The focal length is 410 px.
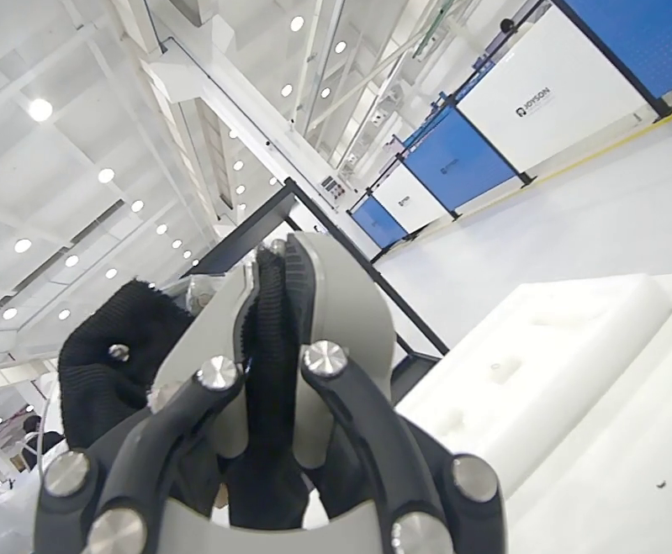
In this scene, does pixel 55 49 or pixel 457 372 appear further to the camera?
pixel 55 49

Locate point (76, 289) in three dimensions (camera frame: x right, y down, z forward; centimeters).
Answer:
(-350.5, 20.2, 502.6)

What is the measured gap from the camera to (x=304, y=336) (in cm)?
10.2

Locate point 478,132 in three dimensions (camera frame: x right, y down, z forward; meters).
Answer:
(1.333, -1.347, 3.901)

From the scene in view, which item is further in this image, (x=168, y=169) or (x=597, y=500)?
(x=168, y=169)

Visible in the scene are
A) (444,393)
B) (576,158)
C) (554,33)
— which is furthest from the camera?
(576,158)

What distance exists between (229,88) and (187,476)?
3.69m

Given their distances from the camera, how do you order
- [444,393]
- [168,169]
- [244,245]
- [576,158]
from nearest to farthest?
[444,393]
[244,245]
[576,158]
[168,169]

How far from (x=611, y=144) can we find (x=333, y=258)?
145.66 inches

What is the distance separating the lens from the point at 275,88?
5103 millimetres

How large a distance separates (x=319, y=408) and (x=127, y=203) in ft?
17.97

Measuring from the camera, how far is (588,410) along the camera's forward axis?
397 millimetres

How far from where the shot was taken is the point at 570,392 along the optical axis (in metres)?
0.40

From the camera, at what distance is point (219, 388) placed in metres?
0.08

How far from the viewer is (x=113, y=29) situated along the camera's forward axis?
2773mm

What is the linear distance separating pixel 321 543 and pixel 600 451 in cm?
38.0

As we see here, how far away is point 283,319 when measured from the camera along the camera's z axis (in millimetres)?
112

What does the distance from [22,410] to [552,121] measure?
6.69 metres

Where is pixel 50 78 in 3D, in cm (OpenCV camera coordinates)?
(-215.2, -149.7, 273.5)

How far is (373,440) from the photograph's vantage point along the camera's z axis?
0.07 meters

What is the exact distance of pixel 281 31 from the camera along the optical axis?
4378mm

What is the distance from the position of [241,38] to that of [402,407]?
173.95 inches
